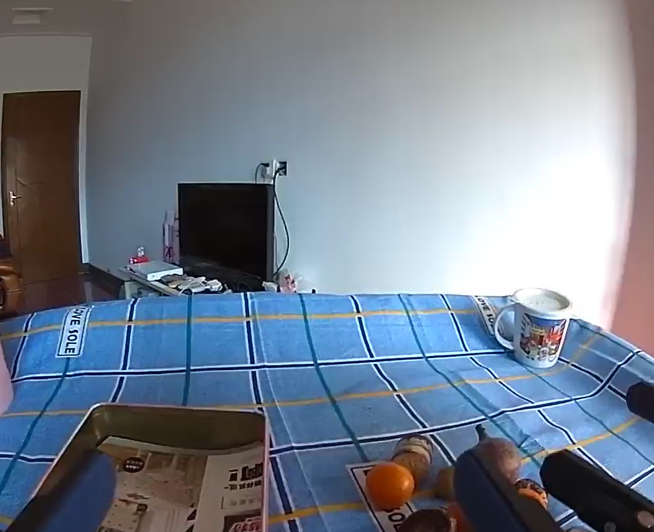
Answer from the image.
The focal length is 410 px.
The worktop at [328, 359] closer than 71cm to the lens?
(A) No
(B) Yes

B

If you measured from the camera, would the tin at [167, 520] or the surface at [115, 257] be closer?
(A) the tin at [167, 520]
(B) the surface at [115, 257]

A

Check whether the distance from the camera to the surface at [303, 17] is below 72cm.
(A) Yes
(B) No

B

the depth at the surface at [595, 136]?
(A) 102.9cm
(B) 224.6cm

A

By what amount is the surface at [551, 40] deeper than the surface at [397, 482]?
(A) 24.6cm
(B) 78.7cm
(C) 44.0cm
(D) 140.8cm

B

